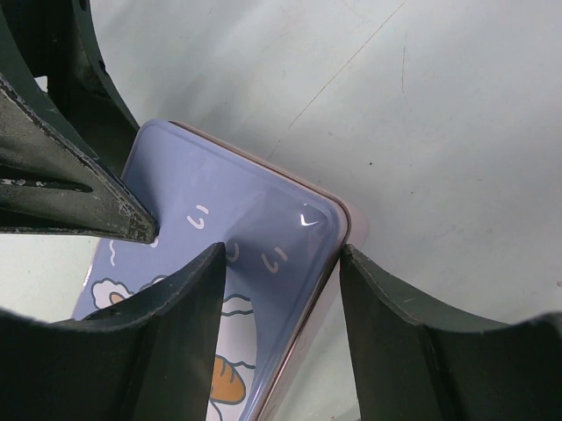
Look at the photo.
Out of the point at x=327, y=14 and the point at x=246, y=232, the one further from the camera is the point at x=327, y=14.
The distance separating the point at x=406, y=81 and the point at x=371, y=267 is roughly 124 mm.
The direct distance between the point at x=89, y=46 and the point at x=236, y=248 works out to 140 mm.
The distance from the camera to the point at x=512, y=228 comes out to 163 mm.
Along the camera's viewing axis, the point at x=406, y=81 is 188 mm out.
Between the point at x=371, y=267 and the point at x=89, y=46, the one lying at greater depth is the point at x=89, y=46.
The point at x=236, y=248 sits 150 mm from the camera.
